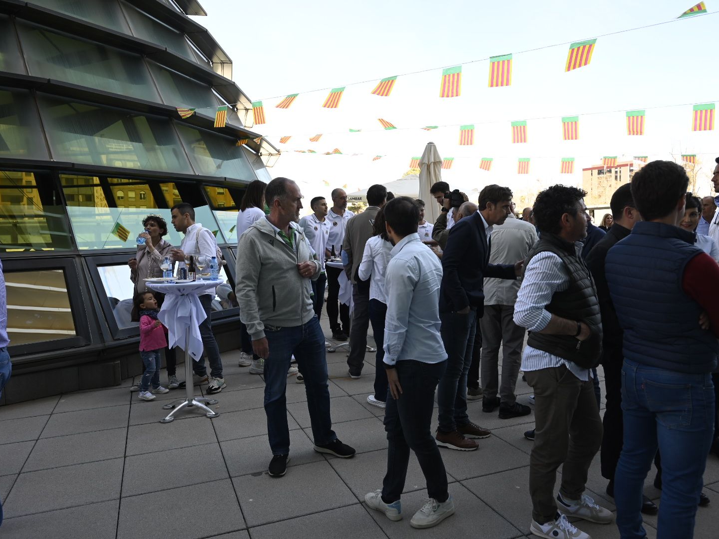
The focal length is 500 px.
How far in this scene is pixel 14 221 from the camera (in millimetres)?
6401

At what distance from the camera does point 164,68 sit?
352 inches

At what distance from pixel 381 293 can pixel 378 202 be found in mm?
1616

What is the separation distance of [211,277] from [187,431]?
5.51 feet

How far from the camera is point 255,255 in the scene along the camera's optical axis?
3778mm

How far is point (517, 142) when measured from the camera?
36.7 ft

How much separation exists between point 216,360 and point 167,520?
2.88m

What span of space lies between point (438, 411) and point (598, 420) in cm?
205

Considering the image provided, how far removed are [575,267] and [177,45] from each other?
9.28 m

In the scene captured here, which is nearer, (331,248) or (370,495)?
(370,495)

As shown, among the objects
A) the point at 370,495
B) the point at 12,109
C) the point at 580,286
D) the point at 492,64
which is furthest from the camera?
the point at 492,64

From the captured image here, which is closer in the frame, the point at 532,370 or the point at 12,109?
the point at 532,370

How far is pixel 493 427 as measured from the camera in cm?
465

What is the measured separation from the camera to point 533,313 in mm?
2666

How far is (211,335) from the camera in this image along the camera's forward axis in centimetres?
610

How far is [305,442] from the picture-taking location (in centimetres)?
444

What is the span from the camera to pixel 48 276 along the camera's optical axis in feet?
19.9

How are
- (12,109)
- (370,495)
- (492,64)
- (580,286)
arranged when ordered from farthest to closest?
(492,64) > (12,109) > (370,495) > (580,286)

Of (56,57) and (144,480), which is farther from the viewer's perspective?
(56,57)

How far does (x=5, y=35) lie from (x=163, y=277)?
173 inches

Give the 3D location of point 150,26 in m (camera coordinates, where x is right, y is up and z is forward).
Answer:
(-3.77, 4.39, 9.05)

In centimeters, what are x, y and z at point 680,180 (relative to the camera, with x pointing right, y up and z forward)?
(147, 41, 227)

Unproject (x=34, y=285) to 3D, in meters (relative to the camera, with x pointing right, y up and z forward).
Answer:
(-3.85, -0.19, 5.95)
